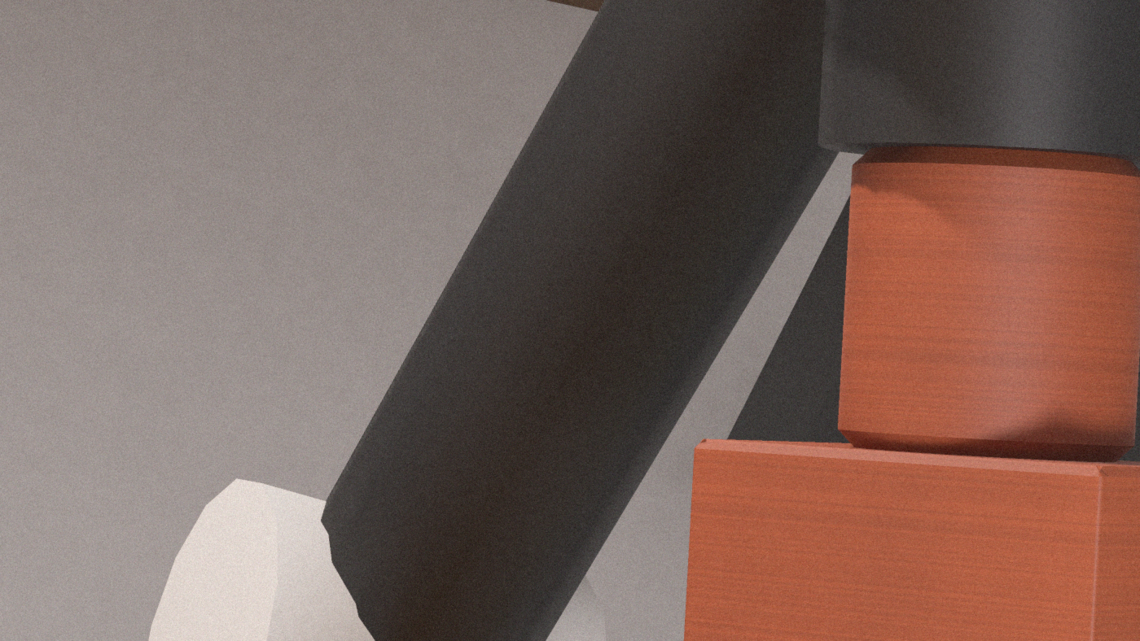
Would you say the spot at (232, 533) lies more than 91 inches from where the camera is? no
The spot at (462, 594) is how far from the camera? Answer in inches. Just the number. 39.3
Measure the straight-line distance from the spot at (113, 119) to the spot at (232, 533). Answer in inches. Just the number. 108.2
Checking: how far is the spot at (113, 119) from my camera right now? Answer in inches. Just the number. 147.8
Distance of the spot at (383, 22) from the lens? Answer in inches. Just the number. 171.4
